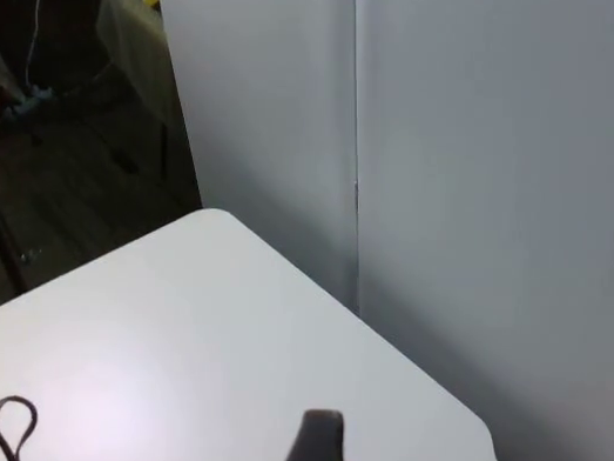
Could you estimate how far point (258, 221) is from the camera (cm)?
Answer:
It's about 96.0 cm away.
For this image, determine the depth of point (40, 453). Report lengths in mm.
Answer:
Roughly 681 mm from the viewpoint.
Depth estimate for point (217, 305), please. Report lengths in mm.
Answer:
Somewhere near 822 mm.
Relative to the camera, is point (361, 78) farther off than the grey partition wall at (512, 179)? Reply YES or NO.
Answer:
YES
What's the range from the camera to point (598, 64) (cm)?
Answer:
The depth is 42.1 cm.
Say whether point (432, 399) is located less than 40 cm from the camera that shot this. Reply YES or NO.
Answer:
NO
